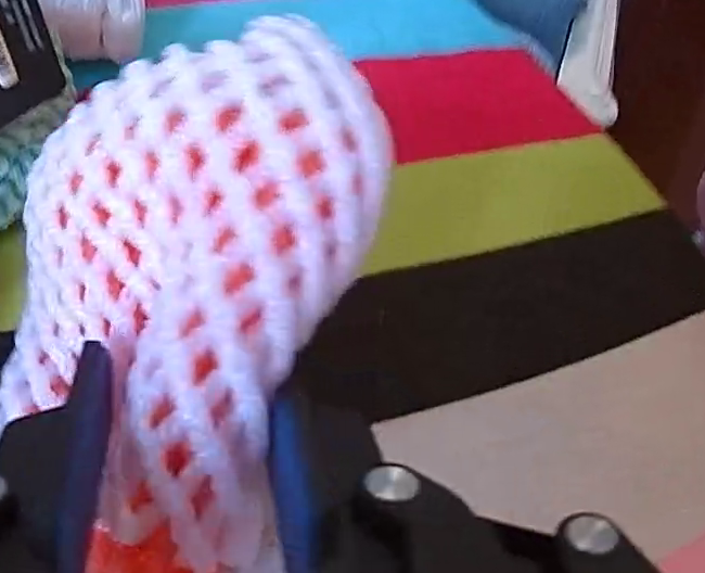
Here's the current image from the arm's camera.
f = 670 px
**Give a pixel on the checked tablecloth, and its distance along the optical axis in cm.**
Not in the image

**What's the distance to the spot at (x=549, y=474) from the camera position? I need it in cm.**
About 15.6 centimetres

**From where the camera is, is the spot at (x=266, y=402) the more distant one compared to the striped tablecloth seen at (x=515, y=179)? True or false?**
False

